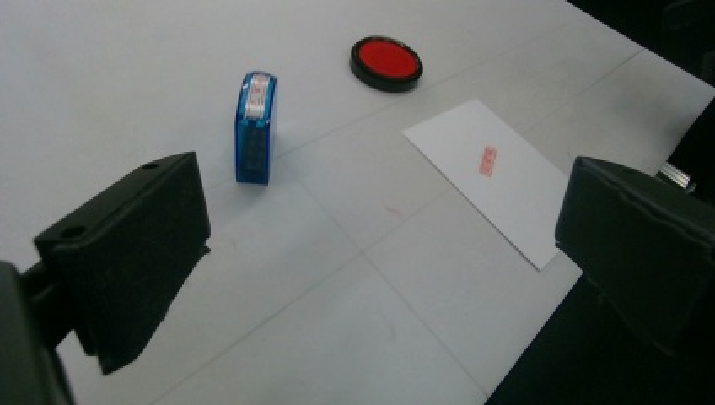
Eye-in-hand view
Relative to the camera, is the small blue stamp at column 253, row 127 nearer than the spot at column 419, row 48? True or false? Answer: true
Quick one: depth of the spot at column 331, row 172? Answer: 26.3cm
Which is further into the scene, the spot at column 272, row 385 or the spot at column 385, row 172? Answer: the spot at column 385, row 172
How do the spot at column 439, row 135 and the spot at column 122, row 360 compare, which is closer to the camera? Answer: the spot at column 122, row 360
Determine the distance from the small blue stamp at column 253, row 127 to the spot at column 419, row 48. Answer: 25.0cm
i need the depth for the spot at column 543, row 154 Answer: 32.9cm
